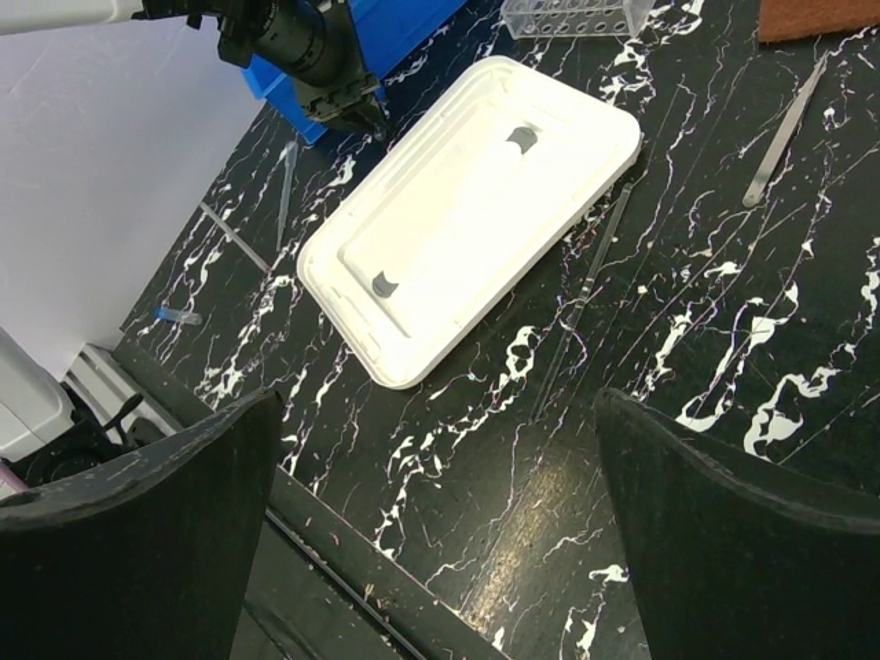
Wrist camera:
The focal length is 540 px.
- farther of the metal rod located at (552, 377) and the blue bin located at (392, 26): blue bin
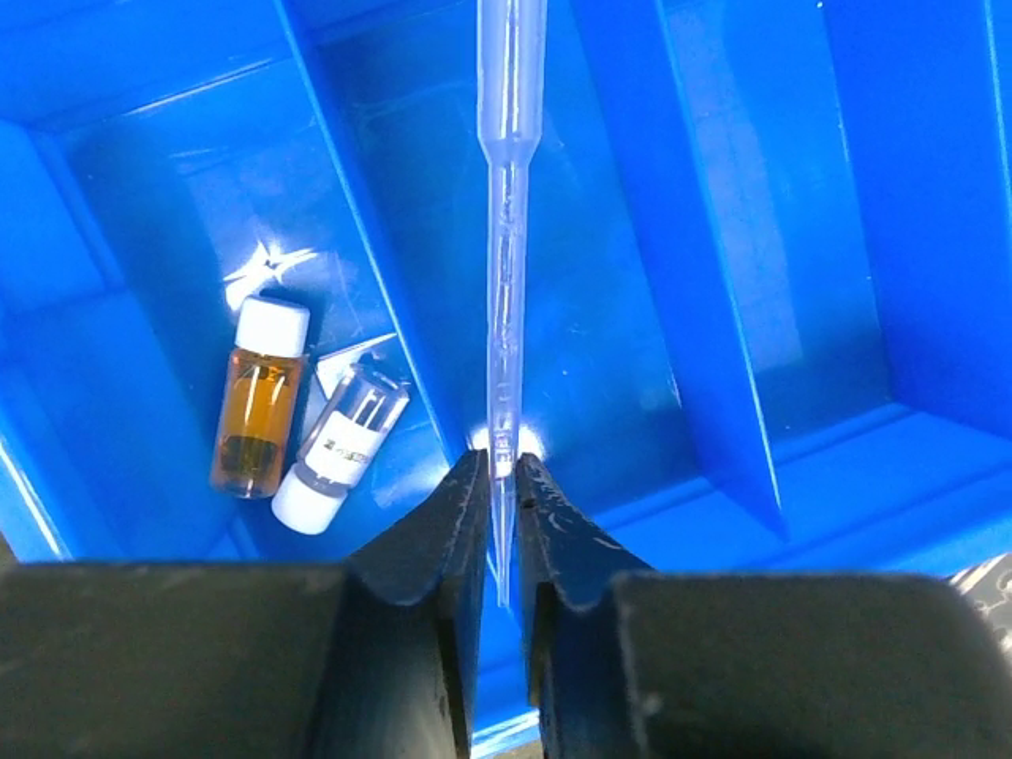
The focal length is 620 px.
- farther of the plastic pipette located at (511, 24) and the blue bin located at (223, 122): blue bin
